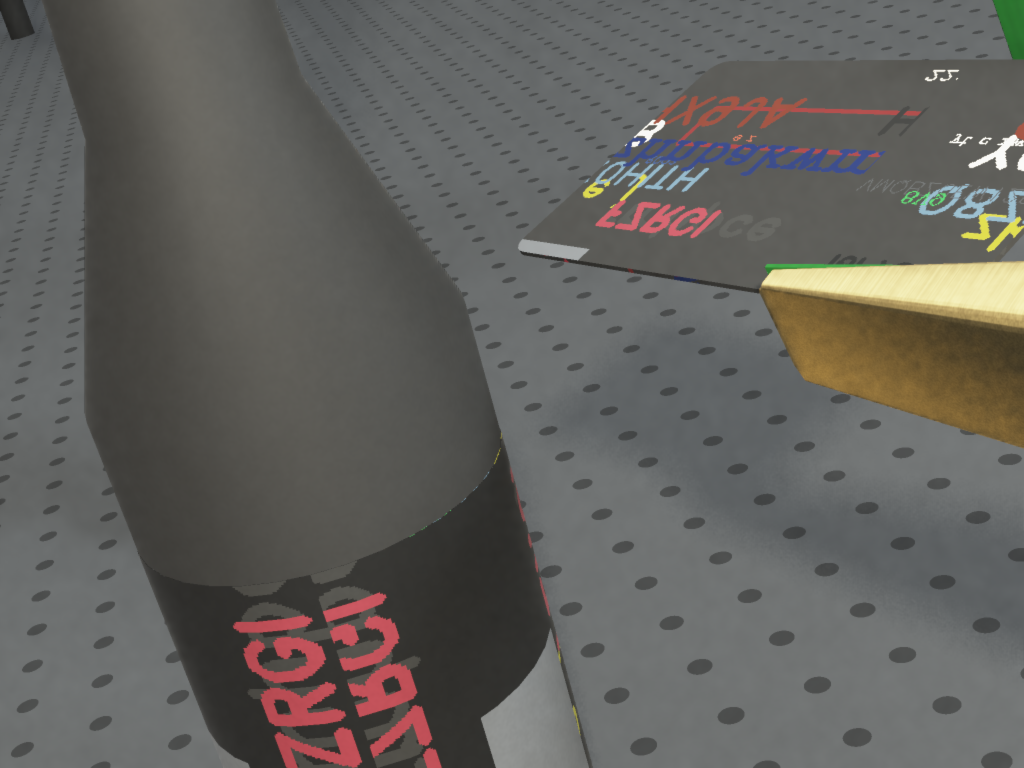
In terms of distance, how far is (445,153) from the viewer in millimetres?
849

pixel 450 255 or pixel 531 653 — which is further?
pixel 450 255

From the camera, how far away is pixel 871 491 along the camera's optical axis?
0.421 metres

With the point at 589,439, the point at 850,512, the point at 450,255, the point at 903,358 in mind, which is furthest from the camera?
the point at 450,255

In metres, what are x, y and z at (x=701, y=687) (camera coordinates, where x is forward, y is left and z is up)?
(0.360, -0.045, -0.072)

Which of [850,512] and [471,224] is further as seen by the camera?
[471,224]

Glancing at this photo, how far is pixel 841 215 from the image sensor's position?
0.681ft

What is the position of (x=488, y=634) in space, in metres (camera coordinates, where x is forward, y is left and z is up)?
(0.232, 0.004, -0.038)

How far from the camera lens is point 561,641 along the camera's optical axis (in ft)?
1.284

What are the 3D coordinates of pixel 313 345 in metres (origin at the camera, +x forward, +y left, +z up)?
(0.207, 0.027, 0.005)

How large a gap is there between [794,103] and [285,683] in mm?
119

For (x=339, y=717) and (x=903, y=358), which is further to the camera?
(x=339, y=717)

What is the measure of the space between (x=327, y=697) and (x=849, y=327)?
0.096 m

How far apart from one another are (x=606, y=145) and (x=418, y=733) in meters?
0.589

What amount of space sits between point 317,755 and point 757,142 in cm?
11.5

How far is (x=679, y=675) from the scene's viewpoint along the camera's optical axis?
1.202 ft

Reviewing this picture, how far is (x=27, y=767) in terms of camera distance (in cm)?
39.8

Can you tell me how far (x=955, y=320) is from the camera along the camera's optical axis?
0.163m

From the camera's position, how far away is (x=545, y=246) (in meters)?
0.242

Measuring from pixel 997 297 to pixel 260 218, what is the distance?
97 millimetres

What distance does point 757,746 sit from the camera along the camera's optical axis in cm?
33.6

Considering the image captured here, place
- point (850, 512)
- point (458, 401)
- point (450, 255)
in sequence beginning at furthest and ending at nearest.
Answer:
point (450, 255) → point (850, 512) → point (458, 401)

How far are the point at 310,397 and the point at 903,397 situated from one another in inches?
3.08
